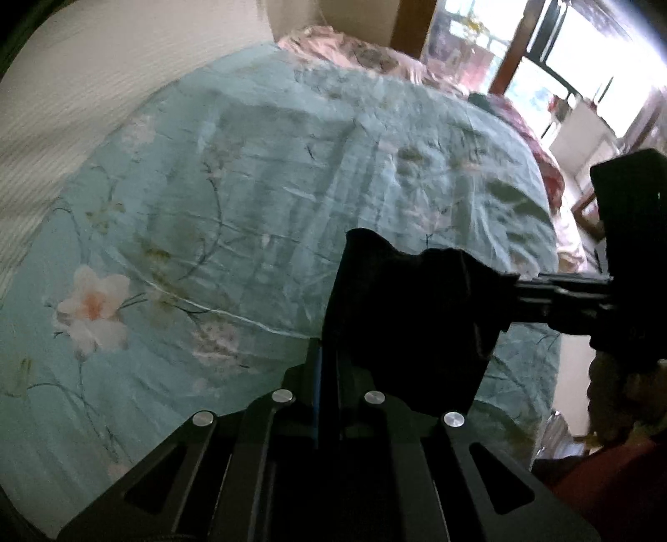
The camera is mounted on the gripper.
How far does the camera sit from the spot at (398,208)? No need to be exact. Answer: Its depth is about 29 cm.
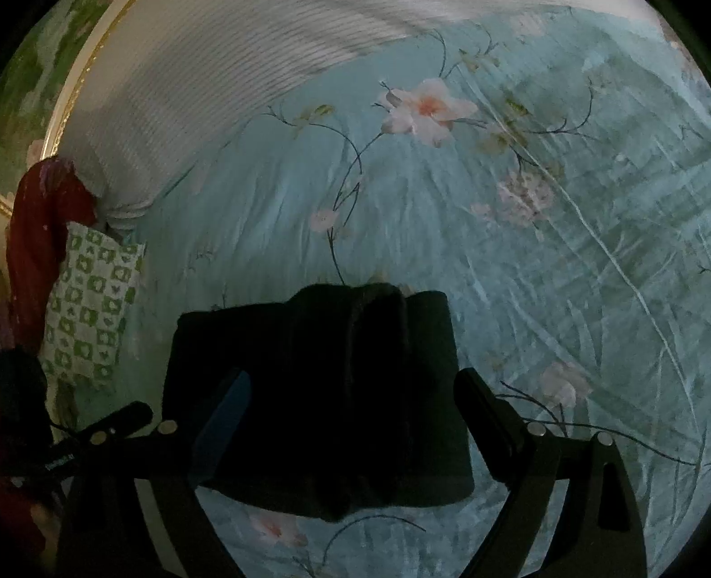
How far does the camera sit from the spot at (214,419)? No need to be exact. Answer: Its depth is about 7 cm.
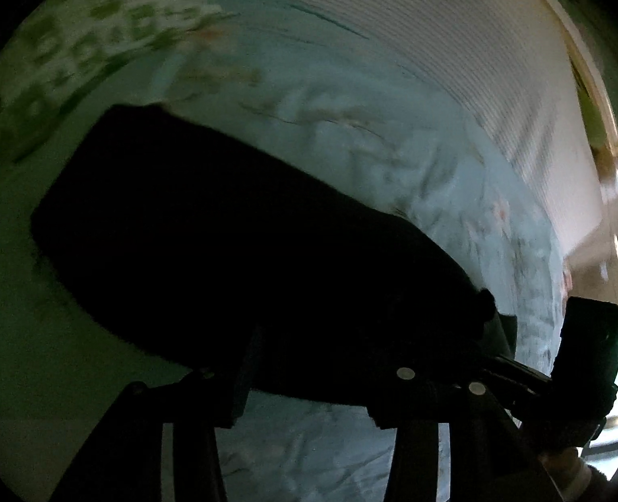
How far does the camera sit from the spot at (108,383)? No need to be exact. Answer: Its depth is about 10 cm.
